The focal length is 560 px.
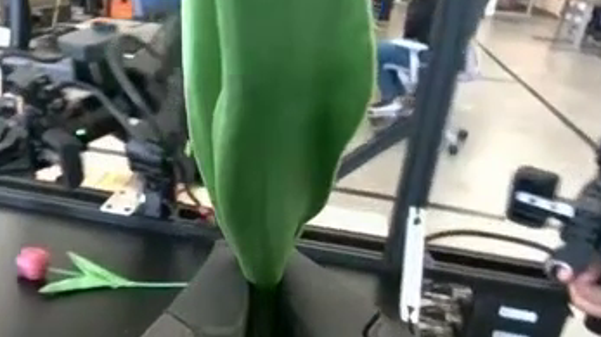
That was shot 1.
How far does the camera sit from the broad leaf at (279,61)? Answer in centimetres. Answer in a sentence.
The broad leaf at (279,61) is at a depth of 8 centimeters.

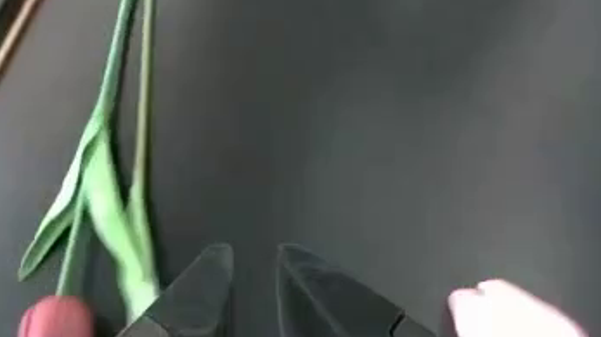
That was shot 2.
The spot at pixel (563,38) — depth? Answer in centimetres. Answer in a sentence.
The estimated depth of the spot at pixel (563,38) from the camera is 32 centimeters.

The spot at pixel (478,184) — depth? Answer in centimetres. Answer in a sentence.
Seen from the camera, the spot at pixel (478,184) lies at a depth of 29 centimeters.

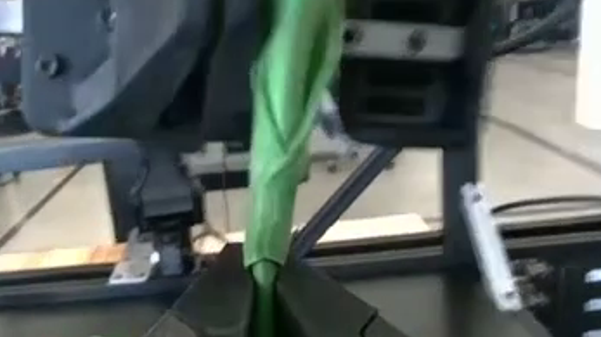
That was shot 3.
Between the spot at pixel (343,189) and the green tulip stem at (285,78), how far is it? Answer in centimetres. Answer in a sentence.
The segment joining the green tulip stem at (285,78) and the spot at pixel (343,189) has a length of 62 centimeters.

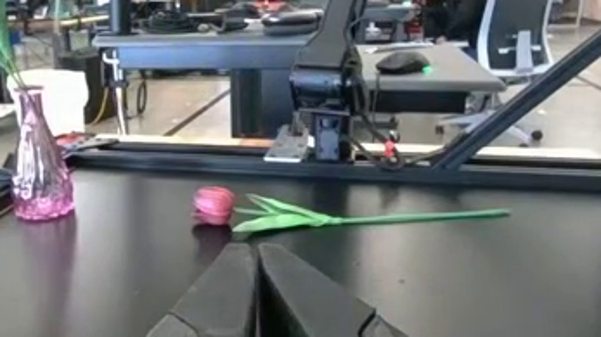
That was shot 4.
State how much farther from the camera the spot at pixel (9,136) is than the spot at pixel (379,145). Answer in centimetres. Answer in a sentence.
From the camera, the spot at pixel (9,136) is more distant than the spot at pixel (379,145) by 315 centimeters.

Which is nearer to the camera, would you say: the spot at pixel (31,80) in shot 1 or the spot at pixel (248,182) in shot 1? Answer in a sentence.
Checking the spot at pixel (31,80) in shot 1 against the spot at pixel (248,182) in shot 1, the one with less depth is the spot at pixel (248,182) in shot 1.

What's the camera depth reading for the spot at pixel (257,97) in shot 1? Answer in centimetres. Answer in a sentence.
The estimated depth of the spot at pixel (257,97) in shot 1 from the camera is 8 centimeters.

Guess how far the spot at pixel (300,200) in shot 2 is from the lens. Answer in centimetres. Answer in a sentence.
The distance from the camera to the spot at pixel (300,200) in shot 2 is 29 centimeters.

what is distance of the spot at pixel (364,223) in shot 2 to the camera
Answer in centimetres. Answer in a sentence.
The depth of the spot at pixel (364,223) in shot 2 is 28 centimeters.

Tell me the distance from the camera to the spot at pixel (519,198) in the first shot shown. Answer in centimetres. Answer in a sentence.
The spot at pixel (519,198) in the first shot shown lies at roughly 67 centimeters from the camera.

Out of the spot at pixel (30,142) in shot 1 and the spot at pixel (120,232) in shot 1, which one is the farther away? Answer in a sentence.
Comparing the spot at pixel (30,142) in shot 1 with the spot at pixel (120,232) in shot 1, the object at greater depth is the spot at pixel (120,232) in shot 1.

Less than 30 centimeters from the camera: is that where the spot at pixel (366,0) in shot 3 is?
Yes

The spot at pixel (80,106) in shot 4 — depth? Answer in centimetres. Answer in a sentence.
The distance between the camera and the spot at pixel (80,106) in shot 4 comes out to 308 centimeters.

